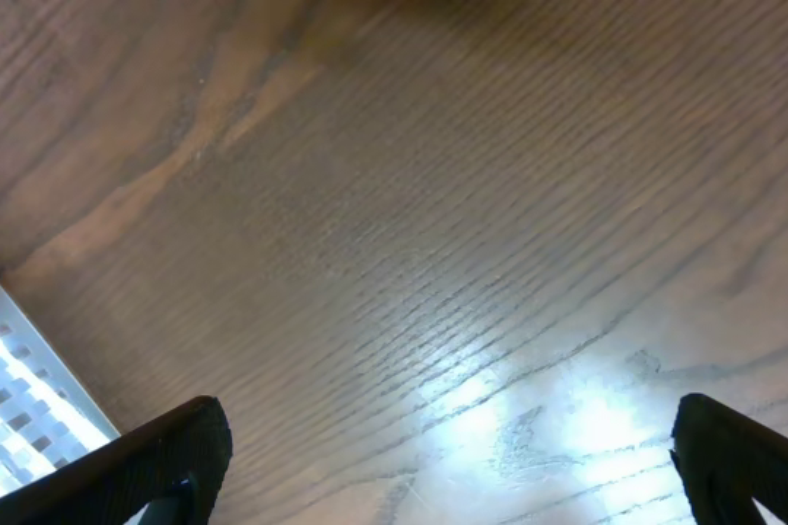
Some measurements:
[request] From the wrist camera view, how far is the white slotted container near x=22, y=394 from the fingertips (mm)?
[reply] 239 mm
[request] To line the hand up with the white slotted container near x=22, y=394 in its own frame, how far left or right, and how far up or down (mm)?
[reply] 200 mm left / 80 mm down
